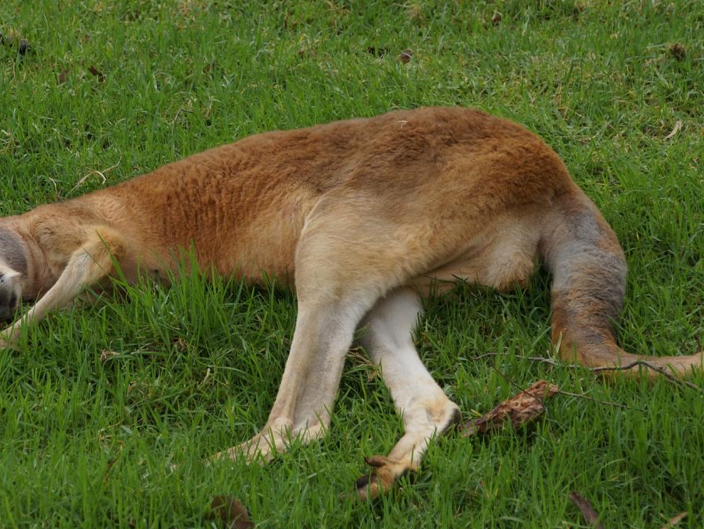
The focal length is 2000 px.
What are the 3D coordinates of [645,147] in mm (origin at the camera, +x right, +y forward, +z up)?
(1624, 11072, 646)

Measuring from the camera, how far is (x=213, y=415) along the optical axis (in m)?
7.90

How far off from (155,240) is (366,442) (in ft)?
8.83

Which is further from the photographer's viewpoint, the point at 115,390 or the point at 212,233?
the point at 212,233

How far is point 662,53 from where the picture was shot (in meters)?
12.4

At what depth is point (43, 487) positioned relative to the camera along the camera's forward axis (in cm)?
633

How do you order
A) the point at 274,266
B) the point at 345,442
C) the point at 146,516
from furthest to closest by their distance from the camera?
1. the point at 274,266
2. the point at 345,442
3. the point at 146,516

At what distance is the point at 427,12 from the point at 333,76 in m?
1.69

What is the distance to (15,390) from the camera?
26.4ft

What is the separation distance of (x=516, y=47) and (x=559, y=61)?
1.89ft

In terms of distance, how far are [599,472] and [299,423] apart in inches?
59.2

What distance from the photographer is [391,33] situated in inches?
535

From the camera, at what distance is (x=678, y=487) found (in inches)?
260

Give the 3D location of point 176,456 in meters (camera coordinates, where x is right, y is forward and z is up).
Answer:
(-0.62, 7.06, -0.68)

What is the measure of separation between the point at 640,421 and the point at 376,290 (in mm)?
1855

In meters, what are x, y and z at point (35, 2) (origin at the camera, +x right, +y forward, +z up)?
(-2.28, 14.32, 1.88)

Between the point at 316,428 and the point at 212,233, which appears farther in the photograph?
the point at 212,233

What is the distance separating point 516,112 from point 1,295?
143 inches

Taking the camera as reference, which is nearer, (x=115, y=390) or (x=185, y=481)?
(x=185, y=481)

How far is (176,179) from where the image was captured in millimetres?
10063

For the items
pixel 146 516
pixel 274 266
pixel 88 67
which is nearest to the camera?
pixel 146 516

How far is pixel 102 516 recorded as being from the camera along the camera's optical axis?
623cm

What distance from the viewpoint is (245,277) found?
9.37m
